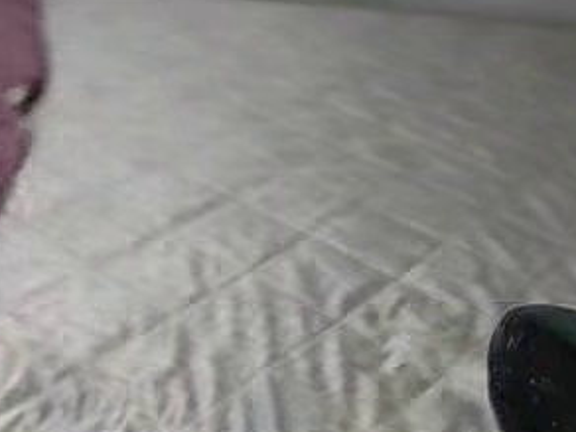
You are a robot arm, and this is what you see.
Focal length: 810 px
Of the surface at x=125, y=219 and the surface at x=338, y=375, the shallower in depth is the surface at x=338, y=375.
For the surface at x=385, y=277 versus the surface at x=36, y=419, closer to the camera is the surface at x=36, y=419.
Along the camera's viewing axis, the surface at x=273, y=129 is 0.951m out.
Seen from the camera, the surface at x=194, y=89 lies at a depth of 1.016m.
